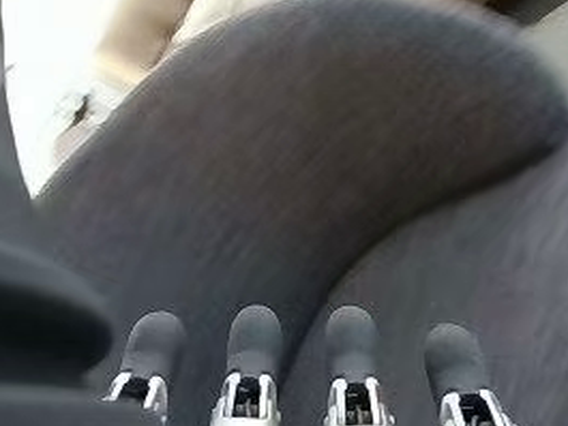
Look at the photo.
Tell me the distance between the camera and the point at (232, 146). Give it in cm.
82.2 centimetres.

How long would a straight line from the point at (125, 11) to the point at (232, 146) be? Give it in cm.
170.7 centimetres.

Depth check: which is nearer the camera, the point at (406, 103) or the point at (271, 296)?
The point at (406, 103).

Next: the point at (125, 11) or the point at (116, 195), which is closer to the camera?
The point at (116, 195).

Determine whether the point at (513, 315) is positioned at a distance of less than 30 centimetres from the camera. Answer yes or no.
No.

What is the depth value of the point at (286, 80)? Give it in cm.
74.1 centimetres.

